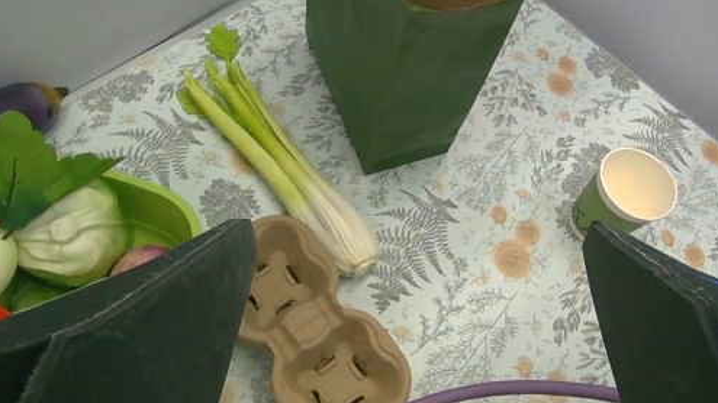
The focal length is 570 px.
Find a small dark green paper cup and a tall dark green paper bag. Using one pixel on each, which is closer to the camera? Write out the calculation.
Small dark green paper cup: at (631, 190), depth ≈ 61.7 cm
Tall dark green paper bag: at (393, 9), depth ≈ 45.1 cm
Comparison: 45.1 < 61.7
Answer: tall dark green paper bag
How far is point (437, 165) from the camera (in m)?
0.686
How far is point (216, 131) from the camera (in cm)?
64.2
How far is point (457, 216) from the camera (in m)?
0.657
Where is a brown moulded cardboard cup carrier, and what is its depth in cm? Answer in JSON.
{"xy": [341, 371], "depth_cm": 51.9}
